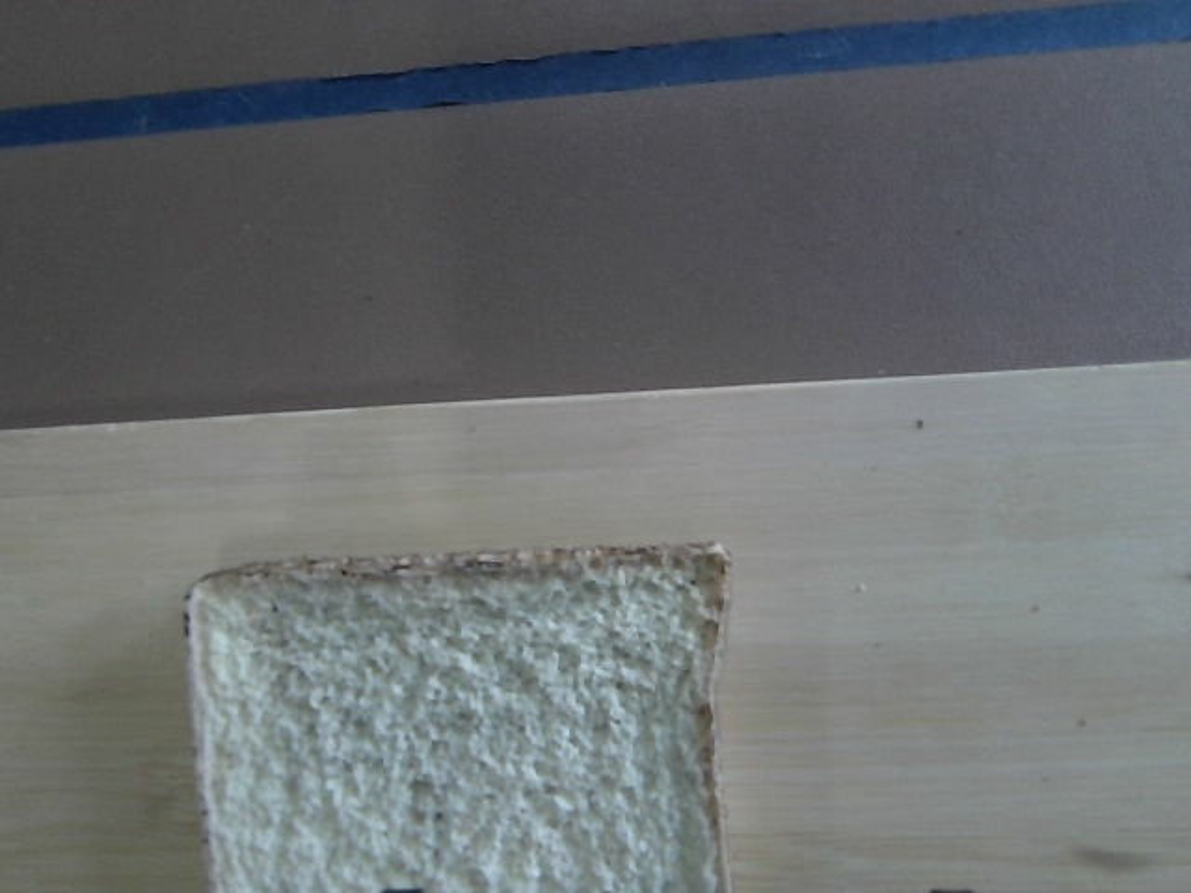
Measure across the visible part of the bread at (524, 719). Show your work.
True size ≈ 10.5 cm
Endpoints: (195, 721), (714, 718)
Size in pixels = √((714 − 195)² + (721 − 718)²) = 519 px
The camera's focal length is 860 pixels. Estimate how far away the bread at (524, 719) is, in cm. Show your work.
Distance from the camera = focal length × true size / size in pixels = 860 × 10.5 / 519 = 17.4 cm
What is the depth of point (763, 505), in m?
0.18
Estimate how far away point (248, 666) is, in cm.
17.6
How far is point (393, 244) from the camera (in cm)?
20.8
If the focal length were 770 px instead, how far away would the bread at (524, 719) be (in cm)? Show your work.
Distance from the camera = focal length × true size / size in pixels = 770 × 10.5 / 519 = 15.6 cm
